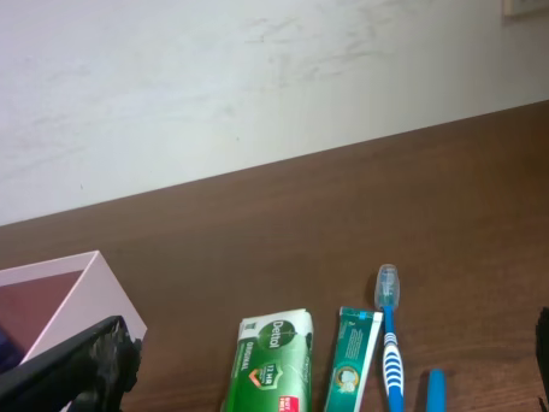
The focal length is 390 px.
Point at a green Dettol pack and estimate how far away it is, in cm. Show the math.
Location: (271, 365)
Edges: (235, 359), (310, 362)
Span in the image = √((310 - 235)² + (362 - 359)²) = 75 px
Real span ≈ 5.1 cm
Depth = focal length · real span / span in the image = 390 · 5.1 / 75 = 26.5 cm
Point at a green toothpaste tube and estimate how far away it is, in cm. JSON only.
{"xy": [360, 322], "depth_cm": 29.9}
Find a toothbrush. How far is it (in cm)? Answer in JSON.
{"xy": [387, 287], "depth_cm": 31.1}
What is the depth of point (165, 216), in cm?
54.4
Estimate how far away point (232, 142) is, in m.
0.609
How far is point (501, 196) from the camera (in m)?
0.421
